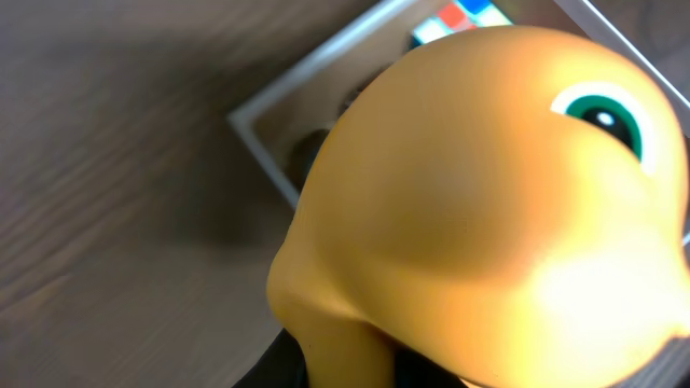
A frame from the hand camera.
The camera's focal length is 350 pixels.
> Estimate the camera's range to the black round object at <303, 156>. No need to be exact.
0.27 meters.
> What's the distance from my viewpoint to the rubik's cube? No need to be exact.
0.23 meters.
